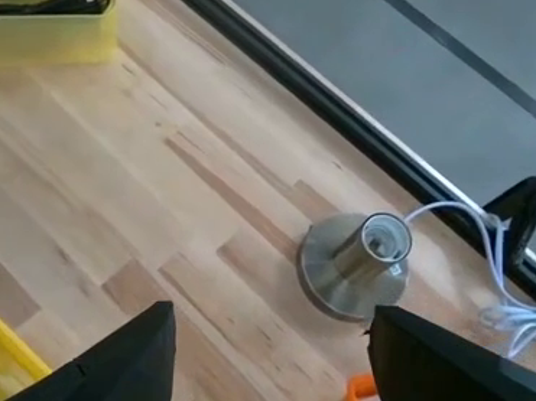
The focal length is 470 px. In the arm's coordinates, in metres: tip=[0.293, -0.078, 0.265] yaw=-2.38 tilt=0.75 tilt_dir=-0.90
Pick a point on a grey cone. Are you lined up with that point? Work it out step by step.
Grey cone: at (363, 260)
Spot straight below the gripper: (214, 399)
Gap right in the image ≈ 0.112 m
Gap up in the image ≈ 0.102 m
Image right, in the arm's axes = (cos(yaw), sin(yaw)) = (cos(-2.38), sin(-2.38)) = (-0.724, -0.690)
Image up, in the arm's axes = (-sin(yaw), cos(yaw)) = (0.690, -0.724)
Move = gap right * image right + gap up * image up = 0.112 * (-0.724, -0.690) + 0.102 * (0.690, -0.724) = (-0.011, -0.151) m
Target = tip + move = (0.293, -0.078) + (-0.011, -0.151) = (0.282, -0.229) m
Length of the move = sqrt((-0.011)^2 + (-0.151)^2) = 0.151 m
Lined up (within 0.02 m)? 0.151 >= 0.02, so no
